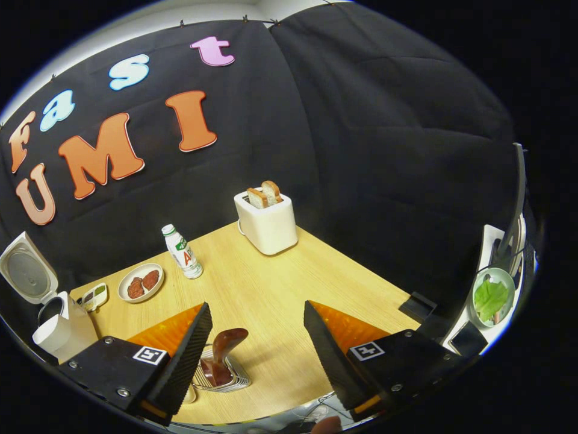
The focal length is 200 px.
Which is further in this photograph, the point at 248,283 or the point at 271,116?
the point at 271,116

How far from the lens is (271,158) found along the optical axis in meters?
0.824

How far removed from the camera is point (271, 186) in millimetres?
509

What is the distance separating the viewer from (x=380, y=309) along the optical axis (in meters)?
0.320

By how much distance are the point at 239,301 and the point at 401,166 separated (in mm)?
706

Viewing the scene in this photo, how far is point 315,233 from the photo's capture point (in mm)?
1076

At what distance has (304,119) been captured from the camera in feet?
2.709

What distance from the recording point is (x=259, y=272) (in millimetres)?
496

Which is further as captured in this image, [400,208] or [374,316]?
[400,208]

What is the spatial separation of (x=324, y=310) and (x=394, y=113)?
2.344ft

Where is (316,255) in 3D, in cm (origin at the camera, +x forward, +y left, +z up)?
(52.1, -7.8, -11.8)

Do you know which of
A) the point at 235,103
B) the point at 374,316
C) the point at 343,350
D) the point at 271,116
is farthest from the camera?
the point at 271,116

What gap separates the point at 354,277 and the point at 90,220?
0.999 meters

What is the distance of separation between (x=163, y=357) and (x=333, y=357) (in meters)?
0.085

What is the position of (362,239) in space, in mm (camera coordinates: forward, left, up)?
(863, -352, -113)

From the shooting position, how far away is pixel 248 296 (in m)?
0.419

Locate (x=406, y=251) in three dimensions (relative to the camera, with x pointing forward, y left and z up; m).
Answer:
(0.695, -0.505, -0.156)

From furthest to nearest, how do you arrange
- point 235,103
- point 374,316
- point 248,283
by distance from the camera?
1. point 235,103
2. point 248,283
3. point 374,316

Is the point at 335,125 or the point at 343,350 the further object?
the point at 335,125

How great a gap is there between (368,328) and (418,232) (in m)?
0.707

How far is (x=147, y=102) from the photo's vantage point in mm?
470

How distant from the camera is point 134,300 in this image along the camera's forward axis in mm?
386

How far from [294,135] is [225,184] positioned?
0.412 m
